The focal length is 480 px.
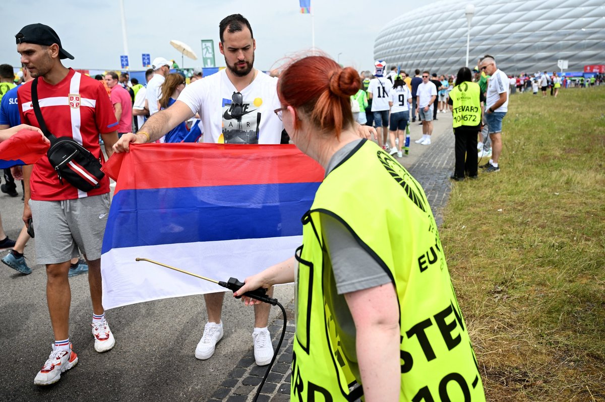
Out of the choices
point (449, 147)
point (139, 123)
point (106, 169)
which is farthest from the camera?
point (449, 147)

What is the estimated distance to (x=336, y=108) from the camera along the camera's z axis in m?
1.36

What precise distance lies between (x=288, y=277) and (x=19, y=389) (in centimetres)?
250

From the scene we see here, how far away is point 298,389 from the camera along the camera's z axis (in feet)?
4.63

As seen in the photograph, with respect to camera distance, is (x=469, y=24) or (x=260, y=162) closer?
(x=260, y=162)

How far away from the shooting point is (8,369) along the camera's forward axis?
11.4 feet

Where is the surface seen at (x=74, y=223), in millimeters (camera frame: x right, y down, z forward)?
(-1632, 161, 3465)

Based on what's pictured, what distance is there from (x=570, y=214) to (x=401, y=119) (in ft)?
19.2

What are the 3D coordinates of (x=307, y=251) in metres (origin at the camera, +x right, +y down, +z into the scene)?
(0.01, 0.13, 1.29)

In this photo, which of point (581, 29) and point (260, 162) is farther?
point (581, 29)

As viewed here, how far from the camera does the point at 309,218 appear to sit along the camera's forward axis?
4.17ft

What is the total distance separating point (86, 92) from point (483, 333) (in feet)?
11.2

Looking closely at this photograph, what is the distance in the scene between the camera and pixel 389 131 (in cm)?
1208

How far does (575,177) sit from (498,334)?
606 cm

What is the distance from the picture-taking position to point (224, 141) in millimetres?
3355

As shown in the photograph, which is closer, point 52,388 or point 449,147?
point 52,388

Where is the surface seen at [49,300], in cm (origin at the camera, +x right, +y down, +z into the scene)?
(-178, 70, 339)

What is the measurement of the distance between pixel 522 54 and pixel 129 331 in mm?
85984

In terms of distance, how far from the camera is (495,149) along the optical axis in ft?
31.5

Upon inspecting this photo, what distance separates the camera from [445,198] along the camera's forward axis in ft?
26.0

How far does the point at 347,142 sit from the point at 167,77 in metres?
5.34

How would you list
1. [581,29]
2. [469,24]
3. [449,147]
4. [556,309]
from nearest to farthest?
[556,309] < [449,147] < [469,24] < [581,29]

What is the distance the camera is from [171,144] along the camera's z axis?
310 cm
